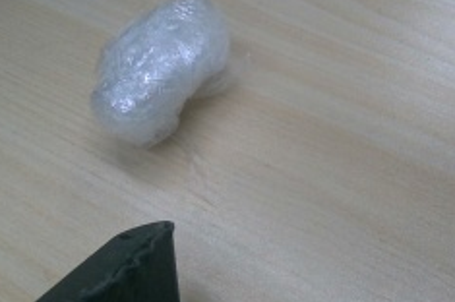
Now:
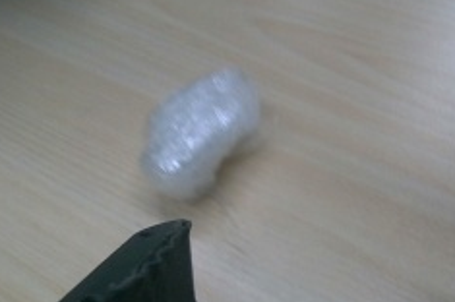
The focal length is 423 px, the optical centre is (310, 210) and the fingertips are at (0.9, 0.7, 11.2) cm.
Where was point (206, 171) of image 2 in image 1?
[167, 113]
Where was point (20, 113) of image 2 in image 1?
out of view
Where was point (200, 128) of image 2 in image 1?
[159, 63]
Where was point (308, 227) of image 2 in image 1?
[282, 176]
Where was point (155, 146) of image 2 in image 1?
[108, 83]
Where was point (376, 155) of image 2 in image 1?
[360, 98]
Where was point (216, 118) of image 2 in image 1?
[177, 52]
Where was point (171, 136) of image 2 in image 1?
[125, 71]
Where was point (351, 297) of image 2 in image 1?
[328, 251]
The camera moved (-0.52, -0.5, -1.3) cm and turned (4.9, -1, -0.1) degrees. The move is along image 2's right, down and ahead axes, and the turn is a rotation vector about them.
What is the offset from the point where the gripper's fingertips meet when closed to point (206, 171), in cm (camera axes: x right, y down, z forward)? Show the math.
Match in image 1: (167, 113)
Lens distortion: small
Without the rotation = (167, 113) rotated by (-4.9, 1, 0.1) degrees = (177, 151)
Disparity in x = 177 - 206 = -29 px
Pixels from centre = 177 - 310 = -133 px
Depth = (focal length · move right - pixels from centre · move ahead) / disparity = (423 · (-0.52) - (-133) · (-1.3)) / (-29) = (-219.96 - 172.9) / (-29) = -392.86 / (-29) = 13.5 cm
Right of the camera = (x - centre x) · depth / focal length = (206 - 310) · 13.5 / 423 = -3.3 cm
Down from the camera = (y - centre y) · depth / focal length = (171 - 210) · 13.5 / 423 = -1.2 cm
From the fingertips = (right, down, depth) - fingertips = (-3.3, -1.2, 13.5) - (0.9, 0.7, 11.2) = (-4.2, -1.9, 2.3) cm
Is that point where the fingertips would close? no
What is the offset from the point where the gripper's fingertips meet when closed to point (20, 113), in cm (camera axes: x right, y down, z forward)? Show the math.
Match in image 1: out of view, so can't triangulate
Depth by eye ≈ 16.8 cm
Right of the camera ≈ -11.7 cm
Down from the camera ≈ -3.9 cm
From the fingertips = (right, down, depth) - fingertips = (-11.7, -3.9, 16.8) - (0.9, 0.7, 11.2) = (-12.6, -4.6, 5.6) cm
Is that point where the fingertips would close? no
